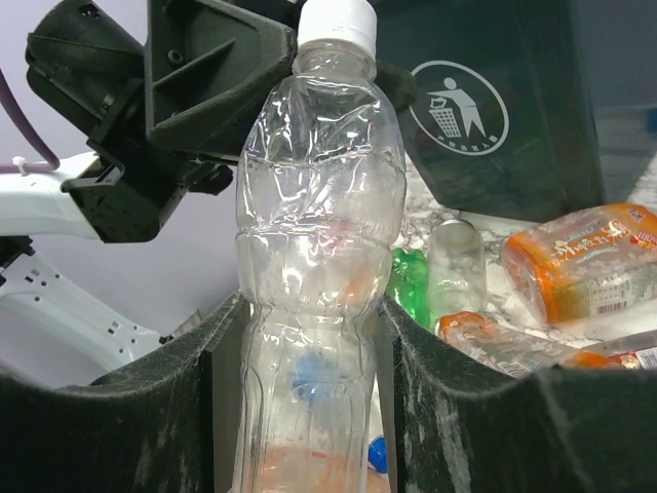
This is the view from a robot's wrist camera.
> I need to know which is nearer the camera, the surface at x=330, y=194 or the surface at x=588, y=301.
Of the surface at x=330, y=194 and the surface at x=588, y=301, the lower depth value goes to the surface at x=330, y=194.
> I need to know which is nearer the camera, the surface at x=274, y=60 or the surface at x=29, y=207.
Of the surface at x=274, y=60 and the surface at x=29, y=207, the lower depth value goes to the surface at x=274, y=60.
> I need to know which is nearer the camera, the surface at x=122, y=275 or the surface at x=183, y=412.
Of the surface at x=122, y=275 and the surface at x=183, y=412, the lower depth value goes to the surface at x=183, y=412.
> Estimate the distance from the camera to the surface at x=608, y=183.
In this image, the depth of the surface at x=608, y=183 is roughly 43.6 centimeters.
> what is distance between the surface at x=183, y=412 and the surface at x=588, y=301
The surface at x=588, y=301 lies at a distance from the surface at x=183, y=412 of about 41.4 centimeters.
